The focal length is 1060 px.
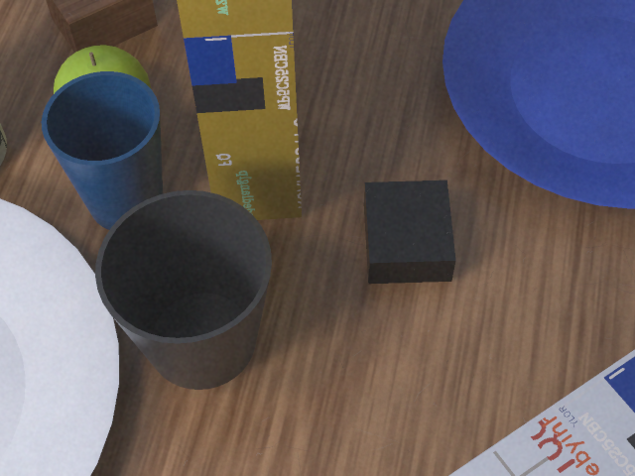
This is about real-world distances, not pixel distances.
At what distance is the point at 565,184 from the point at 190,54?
0.25 m

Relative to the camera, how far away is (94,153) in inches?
25.83

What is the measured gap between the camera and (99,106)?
0.63 m

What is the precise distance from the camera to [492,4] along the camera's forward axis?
73.1 centimetres

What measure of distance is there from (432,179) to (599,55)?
15.5 centimetres

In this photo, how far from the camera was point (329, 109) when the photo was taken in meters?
0.71

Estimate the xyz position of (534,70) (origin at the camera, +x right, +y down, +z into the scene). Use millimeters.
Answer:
(146, -113, 717)

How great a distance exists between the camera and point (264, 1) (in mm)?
499

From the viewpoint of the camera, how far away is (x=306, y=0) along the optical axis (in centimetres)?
75.9

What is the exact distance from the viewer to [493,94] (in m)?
0.70

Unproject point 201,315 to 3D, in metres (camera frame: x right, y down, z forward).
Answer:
(-0.068, 0.046, 0.625)

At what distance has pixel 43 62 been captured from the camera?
732mm

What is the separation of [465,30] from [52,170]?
0.29 meters

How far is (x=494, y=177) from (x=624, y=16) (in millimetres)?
166

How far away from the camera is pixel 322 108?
0.71 metres

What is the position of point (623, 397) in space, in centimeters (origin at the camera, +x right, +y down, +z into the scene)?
(16.8, 8.7, 58.4)

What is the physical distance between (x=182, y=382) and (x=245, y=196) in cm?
11.9

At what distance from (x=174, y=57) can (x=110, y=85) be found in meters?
0.12
